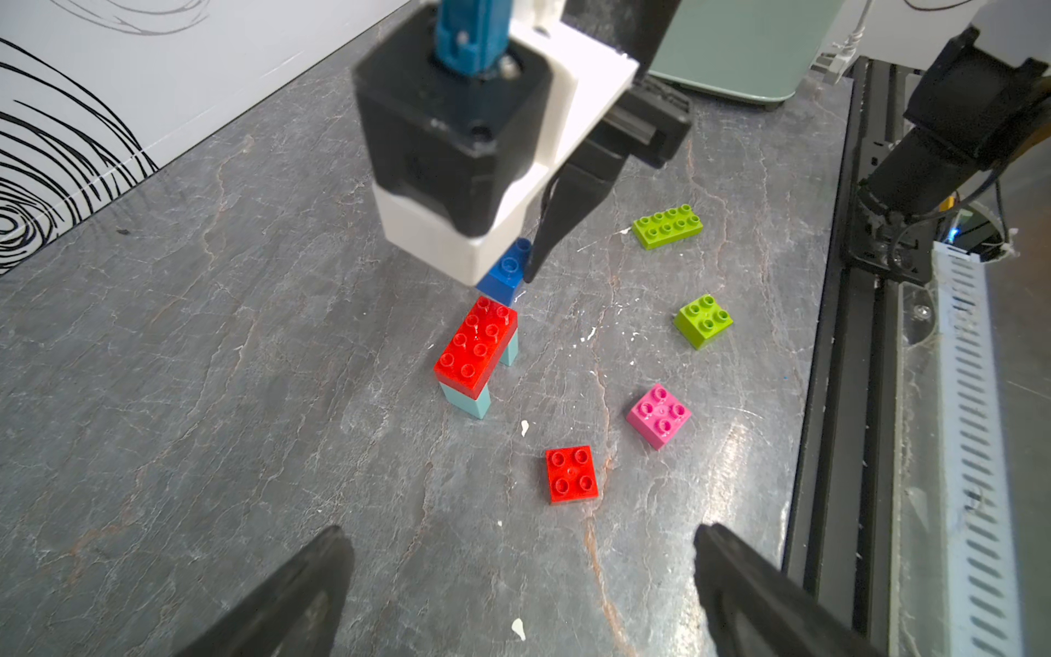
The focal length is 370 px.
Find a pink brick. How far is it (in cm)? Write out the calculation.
Pixel: (658, 416)
Endpoints: (640, 433), (676, 398)
Apparent size = √((676 - 640)² + (433 - 398)²) = 50 px
Actual size ≈ 3.6 cm
Depth = focal length · actual size / apparent size = 370 · 3.6 / 50 = 26.6 cm
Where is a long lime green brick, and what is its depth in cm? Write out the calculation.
Pixel: (673, 224)
Endpoints: (636, 236), (697, 216)
Apparent size = √((697 - 636)² + (236 - 216)²) = 64 px
Actual size ≈ 6.5 cm
Depth = focal length · actual size / apparent size = 370 · 6.5 / 64 = 37.6 cm
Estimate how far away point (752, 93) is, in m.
0.461
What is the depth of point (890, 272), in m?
0.339
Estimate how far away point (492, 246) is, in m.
0.092
